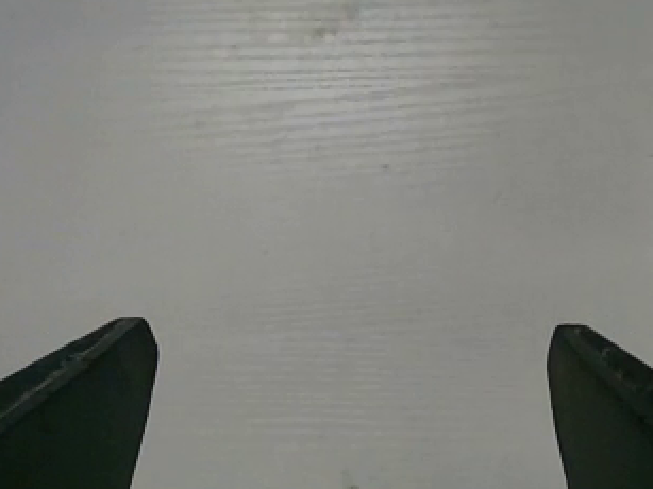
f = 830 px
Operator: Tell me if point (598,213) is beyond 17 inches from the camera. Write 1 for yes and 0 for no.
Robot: 0
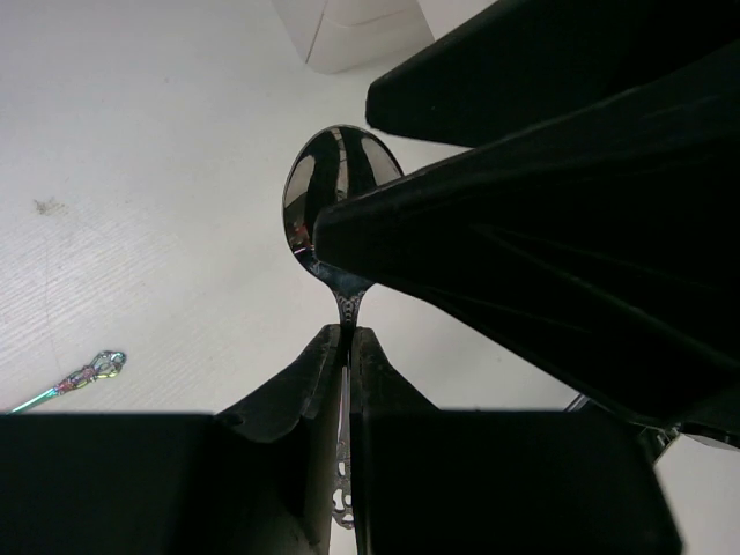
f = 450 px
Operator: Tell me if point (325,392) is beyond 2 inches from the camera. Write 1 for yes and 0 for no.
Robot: 1
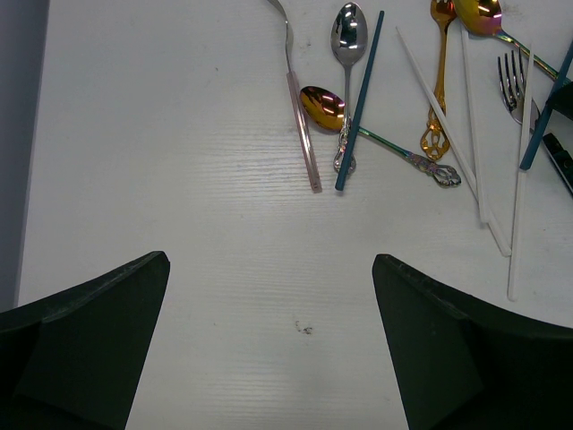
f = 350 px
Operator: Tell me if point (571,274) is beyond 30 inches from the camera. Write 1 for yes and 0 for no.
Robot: 0
